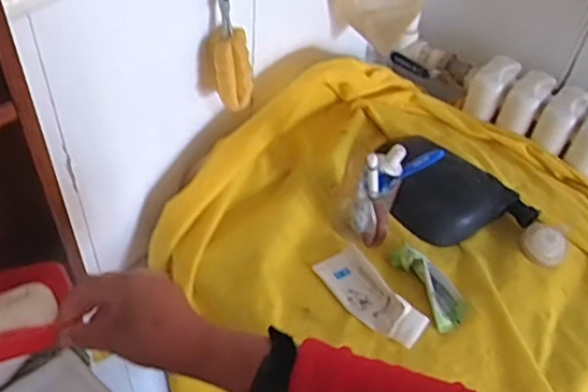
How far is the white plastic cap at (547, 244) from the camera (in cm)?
81.4
